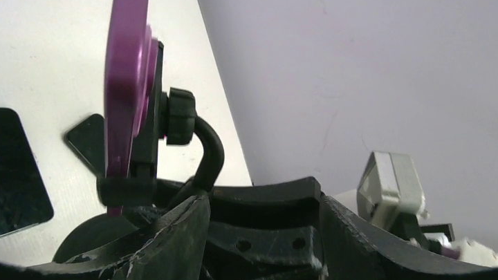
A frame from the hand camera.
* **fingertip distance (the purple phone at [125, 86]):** 0.082 metres
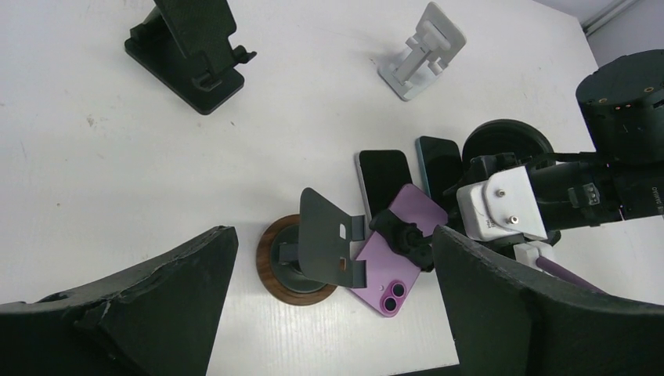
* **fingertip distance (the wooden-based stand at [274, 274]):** 0.203 metres
